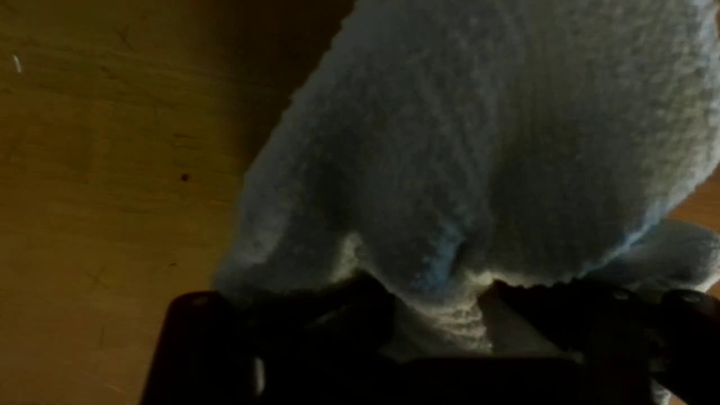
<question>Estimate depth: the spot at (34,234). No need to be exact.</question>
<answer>24 centimeters</answer>
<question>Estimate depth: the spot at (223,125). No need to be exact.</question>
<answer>24 centimeters</answer>
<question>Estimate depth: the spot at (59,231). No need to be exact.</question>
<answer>24 centimeters</answer>
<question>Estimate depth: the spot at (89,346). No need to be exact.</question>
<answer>26 centimeters</answer>
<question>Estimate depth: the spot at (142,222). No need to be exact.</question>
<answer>25 centimeters</answer>
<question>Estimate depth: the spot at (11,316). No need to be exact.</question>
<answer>25 centimeters</answer>
